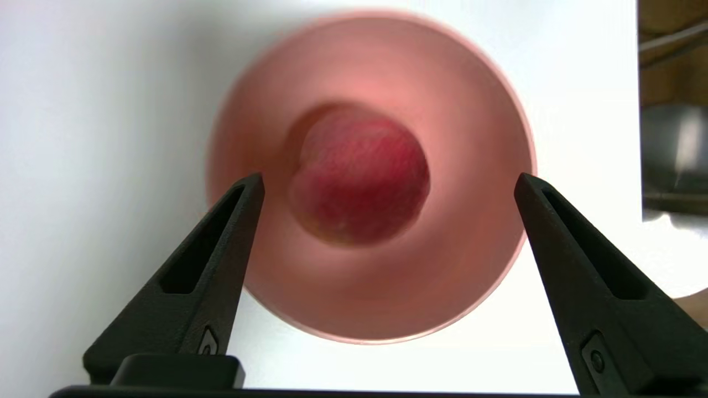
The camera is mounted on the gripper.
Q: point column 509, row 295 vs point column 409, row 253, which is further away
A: point column 509, row 295
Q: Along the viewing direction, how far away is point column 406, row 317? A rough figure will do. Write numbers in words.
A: one hundred seventy-nine millimetres
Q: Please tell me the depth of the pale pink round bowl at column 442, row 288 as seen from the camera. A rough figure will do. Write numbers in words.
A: one hundred eighty-six millimetres
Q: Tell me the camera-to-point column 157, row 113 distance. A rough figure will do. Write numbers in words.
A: two hundred twenty-one millimetres
